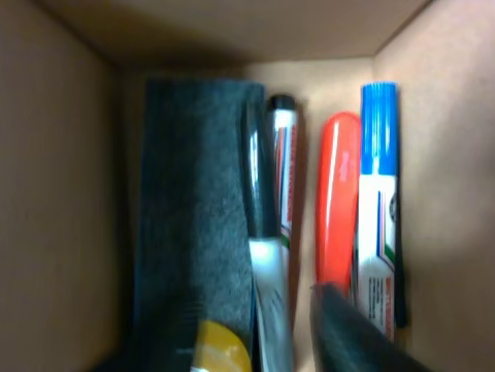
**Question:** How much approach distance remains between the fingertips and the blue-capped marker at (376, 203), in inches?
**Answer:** Roughly 2 inches

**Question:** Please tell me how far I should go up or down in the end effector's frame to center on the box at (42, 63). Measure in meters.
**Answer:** Up by 0.06 meters

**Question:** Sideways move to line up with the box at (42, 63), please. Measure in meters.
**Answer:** Left by 0.07 meters

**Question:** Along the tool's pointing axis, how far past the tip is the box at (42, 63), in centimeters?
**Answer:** Roughly 4 centimeters

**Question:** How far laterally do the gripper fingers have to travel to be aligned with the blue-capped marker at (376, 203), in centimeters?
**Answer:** Right by 5 centimeters

